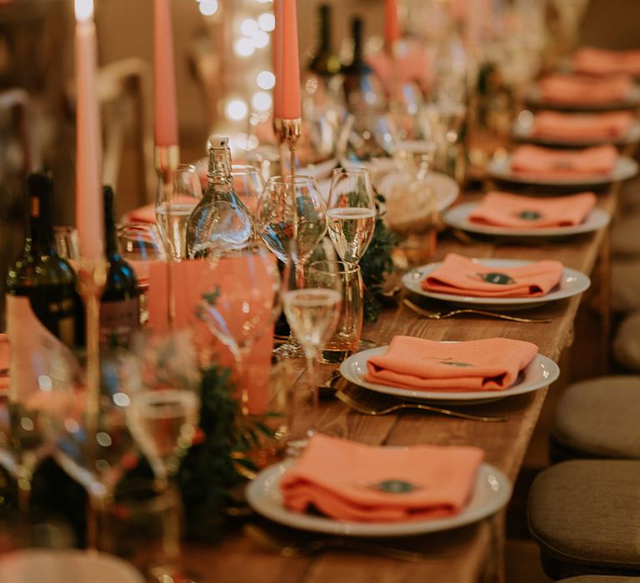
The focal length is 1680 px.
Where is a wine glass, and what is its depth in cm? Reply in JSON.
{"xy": [241, 303], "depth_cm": 189.7}
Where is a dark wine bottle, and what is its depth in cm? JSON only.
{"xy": [41, 289], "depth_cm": 194.9}
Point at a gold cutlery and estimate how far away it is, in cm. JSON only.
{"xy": [327, 545], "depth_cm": 166.1}
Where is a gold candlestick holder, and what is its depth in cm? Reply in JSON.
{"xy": [92, 369], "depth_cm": 167.6}
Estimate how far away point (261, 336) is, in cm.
191.5
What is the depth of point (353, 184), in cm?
231.9
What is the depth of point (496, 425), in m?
1.958
